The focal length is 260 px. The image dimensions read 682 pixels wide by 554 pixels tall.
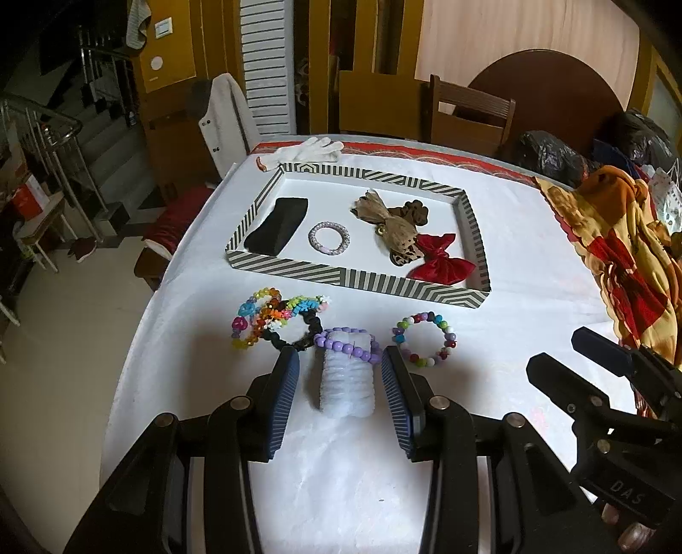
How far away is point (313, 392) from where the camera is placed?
24.2 cm

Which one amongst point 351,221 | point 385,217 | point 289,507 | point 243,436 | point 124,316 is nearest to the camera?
point 243,436

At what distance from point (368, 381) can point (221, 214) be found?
0.35 metres

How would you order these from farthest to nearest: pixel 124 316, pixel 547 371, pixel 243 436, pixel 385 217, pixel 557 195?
1. pixel 124 316
2. pixel 557 195
3. pixel 385 217
4. pixel 547 371
5. pixel 243 436

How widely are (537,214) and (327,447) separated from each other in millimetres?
606

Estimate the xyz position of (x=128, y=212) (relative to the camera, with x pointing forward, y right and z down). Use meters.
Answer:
(1.555, -1.746, -0.610)

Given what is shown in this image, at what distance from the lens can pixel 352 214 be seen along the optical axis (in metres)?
0.40

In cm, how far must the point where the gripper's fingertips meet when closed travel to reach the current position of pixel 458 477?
9.0

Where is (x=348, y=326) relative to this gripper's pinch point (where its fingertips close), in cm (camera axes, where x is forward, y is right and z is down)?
(15.6, 0.7, 0.9)

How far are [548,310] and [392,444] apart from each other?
0.31 meters

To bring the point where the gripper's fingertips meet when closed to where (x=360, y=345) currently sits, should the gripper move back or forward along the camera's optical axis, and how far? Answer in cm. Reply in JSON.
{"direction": "forward", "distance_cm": 11.1}

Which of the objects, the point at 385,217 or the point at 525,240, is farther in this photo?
the point at 525,240

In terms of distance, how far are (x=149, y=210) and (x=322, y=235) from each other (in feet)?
6.66

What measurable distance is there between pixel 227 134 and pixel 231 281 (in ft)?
2.66

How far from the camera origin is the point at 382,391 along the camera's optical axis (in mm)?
245

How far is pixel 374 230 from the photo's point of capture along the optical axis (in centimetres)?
37.7

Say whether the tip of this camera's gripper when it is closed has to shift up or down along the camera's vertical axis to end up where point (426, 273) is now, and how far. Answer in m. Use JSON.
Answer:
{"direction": "up", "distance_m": 0.051}

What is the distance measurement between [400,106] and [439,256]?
0.85 metres

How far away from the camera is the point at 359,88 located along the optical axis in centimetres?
80.8

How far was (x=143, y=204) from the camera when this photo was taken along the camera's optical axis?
167.0 cm

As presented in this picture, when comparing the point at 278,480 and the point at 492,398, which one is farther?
the point at 492,398

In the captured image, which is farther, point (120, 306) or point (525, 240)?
point (120, 306)

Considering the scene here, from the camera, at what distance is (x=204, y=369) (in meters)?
0.25

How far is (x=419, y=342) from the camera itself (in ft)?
0.91

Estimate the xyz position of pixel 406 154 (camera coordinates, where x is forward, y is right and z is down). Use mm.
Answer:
(549, 150, -309)

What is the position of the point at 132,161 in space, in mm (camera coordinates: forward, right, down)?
(1539, -1824, -1087)

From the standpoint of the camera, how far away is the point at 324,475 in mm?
194
